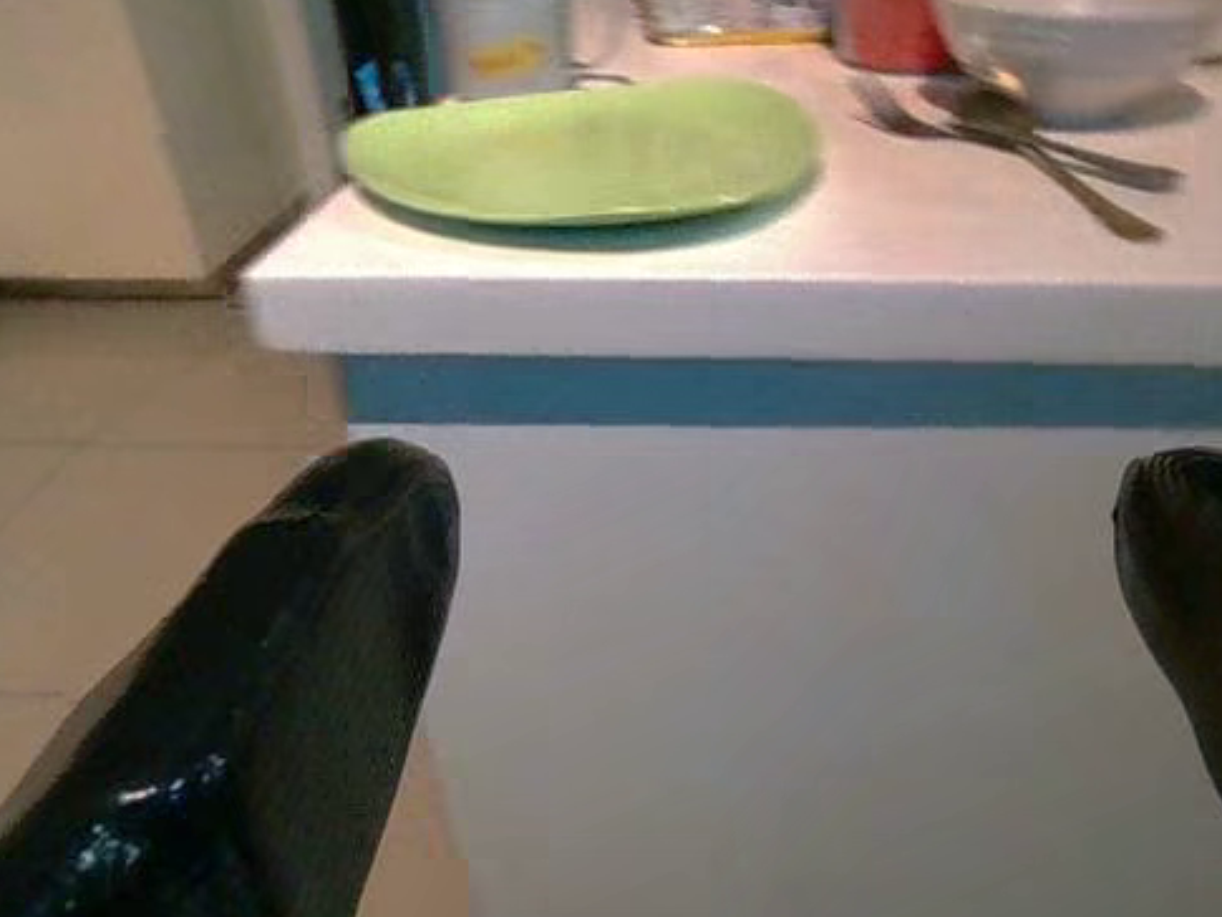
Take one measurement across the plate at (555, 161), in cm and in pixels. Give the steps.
Physical size: about 21.4 cm
Edge pixels: (359, 183), (817, 134)
Size in the image = sqrt((817 - 359)^2 + (183 - 134)^2) = 461 px
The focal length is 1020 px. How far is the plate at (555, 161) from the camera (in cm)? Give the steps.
Depth = focal length * physical size / size in the image = 1020 * 21.4 / 461 = 47.3 cm
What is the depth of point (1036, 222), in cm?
41.7
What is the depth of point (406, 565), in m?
0.09
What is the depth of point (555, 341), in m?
0.39
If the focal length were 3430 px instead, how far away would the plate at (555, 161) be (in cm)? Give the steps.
Depth = focal length * physical size / size in the image = 3430 * 21.4 / 461 = 159.2 cm
